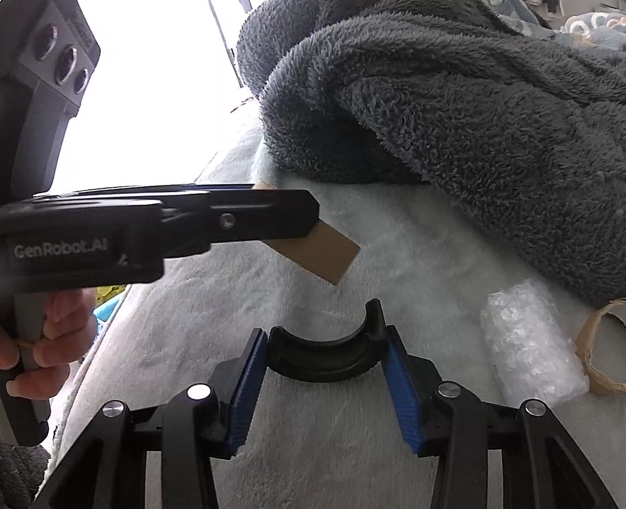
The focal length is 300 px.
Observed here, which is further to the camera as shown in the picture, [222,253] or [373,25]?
[222,253]

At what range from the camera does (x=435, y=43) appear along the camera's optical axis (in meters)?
0.115

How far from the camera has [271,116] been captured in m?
0.193

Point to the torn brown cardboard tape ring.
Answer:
(619, 346)

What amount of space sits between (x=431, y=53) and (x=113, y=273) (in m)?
0.158

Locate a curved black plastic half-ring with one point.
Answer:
[325,359]

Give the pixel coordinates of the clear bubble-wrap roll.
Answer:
[528, 346]

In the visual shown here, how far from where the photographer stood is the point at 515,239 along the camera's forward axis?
0.419 ft

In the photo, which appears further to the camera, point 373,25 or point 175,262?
point 175,262

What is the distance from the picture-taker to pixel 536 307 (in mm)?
100

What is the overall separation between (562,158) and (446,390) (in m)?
0.119

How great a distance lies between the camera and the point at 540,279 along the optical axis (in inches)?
5.22

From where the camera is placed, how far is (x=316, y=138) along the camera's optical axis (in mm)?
194

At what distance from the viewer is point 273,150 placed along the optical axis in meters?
0.224

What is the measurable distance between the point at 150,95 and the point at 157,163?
369mm

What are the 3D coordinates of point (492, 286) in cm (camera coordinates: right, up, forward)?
(9.6, -1.7, 14.1)

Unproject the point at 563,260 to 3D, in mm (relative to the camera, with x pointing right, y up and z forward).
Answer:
(121, -3, 109)

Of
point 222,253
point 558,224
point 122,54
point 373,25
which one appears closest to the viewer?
point 558,224

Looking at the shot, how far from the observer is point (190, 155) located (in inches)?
61.01

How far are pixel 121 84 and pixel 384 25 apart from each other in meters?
1.439
